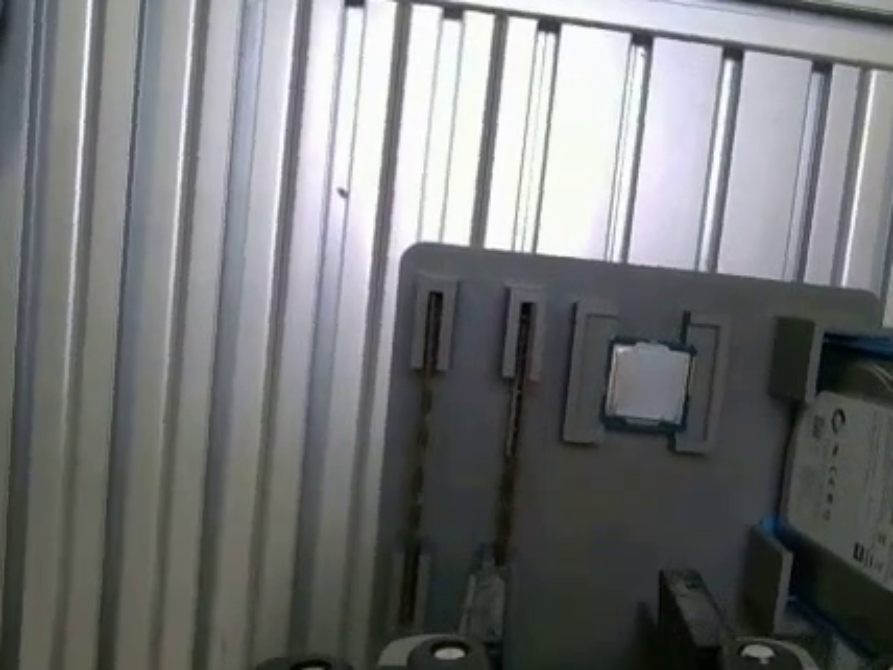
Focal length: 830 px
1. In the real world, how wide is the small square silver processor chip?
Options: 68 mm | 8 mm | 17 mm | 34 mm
34 mm
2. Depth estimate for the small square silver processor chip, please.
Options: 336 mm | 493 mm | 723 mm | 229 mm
336 mm
